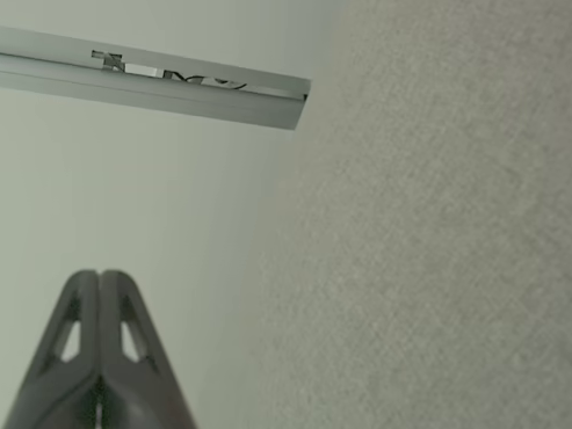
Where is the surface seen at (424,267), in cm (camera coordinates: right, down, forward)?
(5.2, 2.1, 25.0)

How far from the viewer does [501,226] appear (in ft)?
0.72

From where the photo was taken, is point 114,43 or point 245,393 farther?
point 114,43

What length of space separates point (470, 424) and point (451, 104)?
121 millimetres

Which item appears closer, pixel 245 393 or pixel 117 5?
pixel 245 393

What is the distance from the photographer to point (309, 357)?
322 millimetres

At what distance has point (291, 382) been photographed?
33.5 centimetres

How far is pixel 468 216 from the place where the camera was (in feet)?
0.77

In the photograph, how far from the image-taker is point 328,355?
303 mm

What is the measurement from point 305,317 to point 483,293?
129 mm

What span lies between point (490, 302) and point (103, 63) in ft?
1.77

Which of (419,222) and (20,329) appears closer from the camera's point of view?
(419,222)

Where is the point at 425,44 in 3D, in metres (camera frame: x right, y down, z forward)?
(0.056, -0.073, 0.279)

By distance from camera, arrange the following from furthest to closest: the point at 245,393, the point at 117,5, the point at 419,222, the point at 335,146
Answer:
the point at 117,5 > the point at 245,393 > the point at 335,146 > the point at 419,222

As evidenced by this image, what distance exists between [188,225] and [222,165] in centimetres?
9.7

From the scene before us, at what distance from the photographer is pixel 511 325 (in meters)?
0.21

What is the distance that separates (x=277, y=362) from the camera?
1.177 ft

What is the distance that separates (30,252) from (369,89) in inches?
22.44

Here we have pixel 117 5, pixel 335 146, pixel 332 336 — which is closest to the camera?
pixel 332 336

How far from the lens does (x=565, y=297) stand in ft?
0.63

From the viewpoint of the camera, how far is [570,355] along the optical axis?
187mm

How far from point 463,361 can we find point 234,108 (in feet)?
1.76

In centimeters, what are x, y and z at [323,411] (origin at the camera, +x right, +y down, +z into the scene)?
(1.8, 9.9, 29.7)
